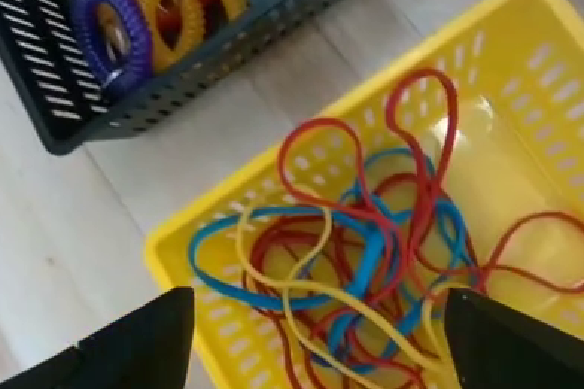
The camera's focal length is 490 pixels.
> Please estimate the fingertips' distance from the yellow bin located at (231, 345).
0.072 metres
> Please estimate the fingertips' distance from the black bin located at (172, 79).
0.105 metres
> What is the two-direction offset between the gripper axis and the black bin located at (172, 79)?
left: 0.047 metres, then up: 0.043 metres
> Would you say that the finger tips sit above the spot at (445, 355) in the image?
yes
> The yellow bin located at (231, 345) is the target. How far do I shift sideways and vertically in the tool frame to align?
left: 0.026 metres, then down: 0.045 metres
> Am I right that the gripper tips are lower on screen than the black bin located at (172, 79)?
yes
